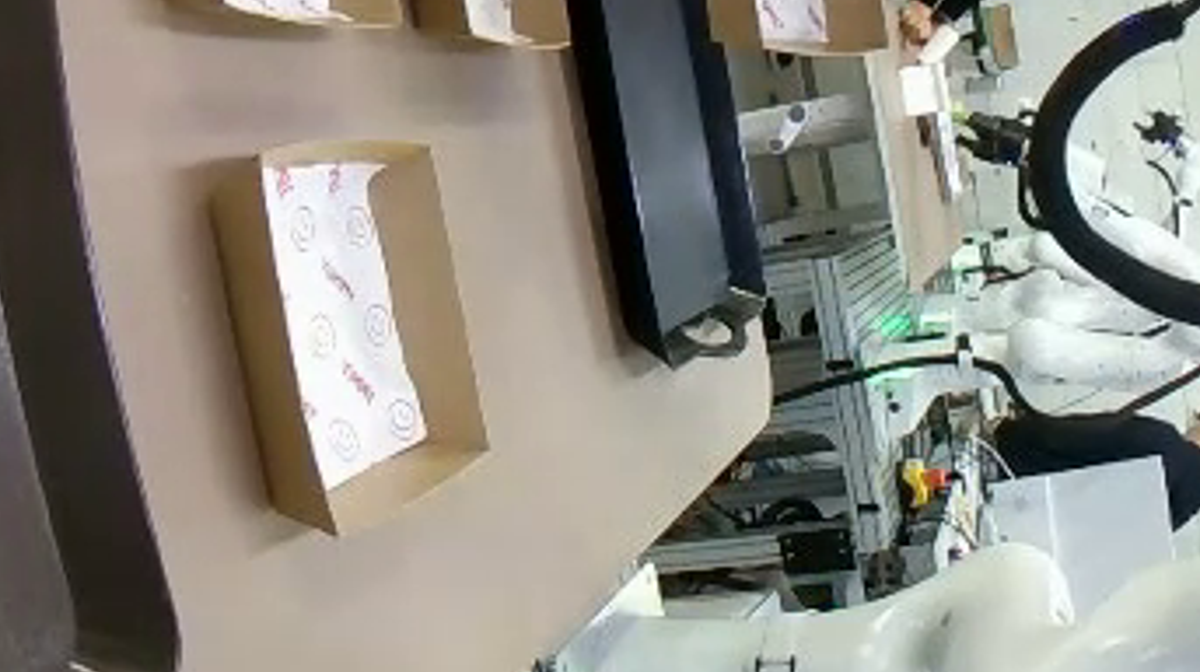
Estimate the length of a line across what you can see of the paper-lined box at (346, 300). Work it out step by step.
Physical size ≈ 15.5 cm
Edges: (315, 144), (388, 512)
Size in the image = √((388 - 315)² + (512 - 144)²) = 375 px
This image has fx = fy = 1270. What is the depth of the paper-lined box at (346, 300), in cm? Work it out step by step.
Depth = focal length · physical size / size in the image = 1270 · 15.5 / 375 = 52.5 cm
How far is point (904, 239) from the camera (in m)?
2.50
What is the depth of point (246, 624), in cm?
42.4
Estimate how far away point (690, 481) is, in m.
0.90
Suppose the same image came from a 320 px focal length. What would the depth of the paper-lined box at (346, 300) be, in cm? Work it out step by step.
Depth = focal length · physical size / size in the image = 320 · 15.5 / 375 = 13.2 cm
